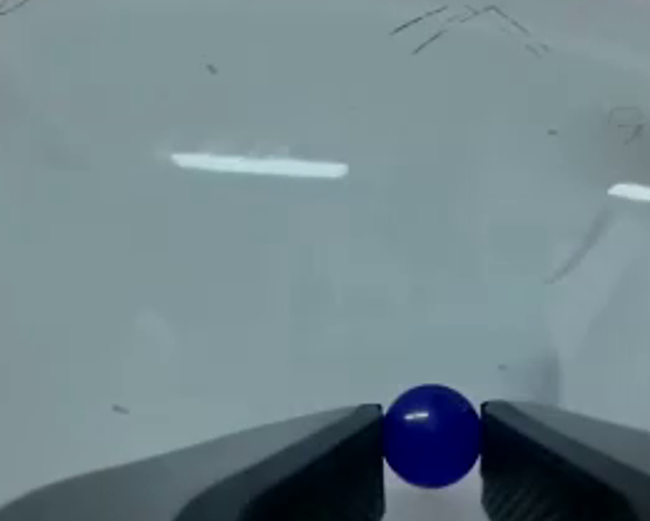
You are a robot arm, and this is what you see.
> What's the distance to the point at (586, 402) from the camera position? Answer in cm. Answer in a sentence.
I'd estimate 17.5 cm.
> Can you tell how far the point at (80, 225) is from the camera? Answer in cm. Tell me briefly.
Looks like 20.2 cm.
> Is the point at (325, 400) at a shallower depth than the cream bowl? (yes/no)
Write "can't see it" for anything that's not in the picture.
can't see it
